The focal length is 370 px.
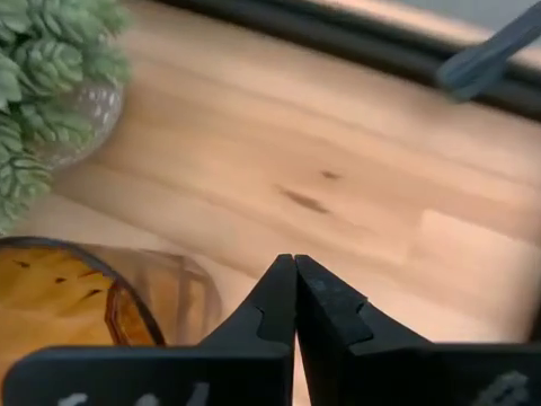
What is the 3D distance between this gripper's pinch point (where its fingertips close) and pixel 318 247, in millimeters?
101

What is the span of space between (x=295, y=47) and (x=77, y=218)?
16.8 centimetres

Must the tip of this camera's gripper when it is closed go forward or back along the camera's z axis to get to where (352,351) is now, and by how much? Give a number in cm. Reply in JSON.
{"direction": "back", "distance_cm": 4.9}

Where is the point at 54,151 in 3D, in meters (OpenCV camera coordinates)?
(-0.089, -0.021, 0.147)

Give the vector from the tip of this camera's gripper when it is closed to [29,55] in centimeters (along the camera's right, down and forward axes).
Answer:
(-8.6, -6.7, 0.7)

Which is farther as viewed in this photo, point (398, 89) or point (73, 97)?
point (398, 89)

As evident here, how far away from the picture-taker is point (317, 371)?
8.2cm

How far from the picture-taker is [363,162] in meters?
0.209

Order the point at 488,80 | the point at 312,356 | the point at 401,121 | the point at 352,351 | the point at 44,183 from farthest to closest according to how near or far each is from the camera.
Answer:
the point at 401,121 > the point at 488,80 > the point at 44,183 > the point at 312,356 > the point at 352,351

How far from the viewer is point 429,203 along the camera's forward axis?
0.671 ft

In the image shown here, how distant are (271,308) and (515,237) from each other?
0.608ft

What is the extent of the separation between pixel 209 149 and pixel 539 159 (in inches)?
7.26

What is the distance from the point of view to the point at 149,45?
225mm

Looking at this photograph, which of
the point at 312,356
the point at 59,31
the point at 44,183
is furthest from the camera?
the point at 44,183

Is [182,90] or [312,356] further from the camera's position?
[182,90]

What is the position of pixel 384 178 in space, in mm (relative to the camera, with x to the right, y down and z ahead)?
(64, -14, 208)

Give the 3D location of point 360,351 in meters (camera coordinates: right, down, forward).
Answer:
(0.014, 0.024, 0.058)

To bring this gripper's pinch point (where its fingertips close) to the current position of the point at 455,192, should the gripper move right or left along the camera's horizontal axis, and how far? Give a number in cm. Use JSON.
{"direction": "right", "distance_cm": 9.5}

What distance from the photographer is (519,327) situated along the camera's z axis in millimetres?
196

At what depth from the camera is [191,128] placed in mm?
219

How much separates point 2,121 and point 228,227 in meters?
0.119

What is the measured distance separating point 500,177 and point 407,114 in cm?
6.1

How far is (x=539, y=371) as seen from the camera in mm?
36

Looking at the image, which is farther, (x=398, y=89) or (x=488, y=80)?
(x=398, y=89)

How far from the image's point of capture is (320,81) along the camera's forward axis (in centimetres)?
21.5

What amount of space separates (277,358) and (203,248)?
18.3 cm

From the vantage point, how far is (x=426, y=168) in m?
0.206
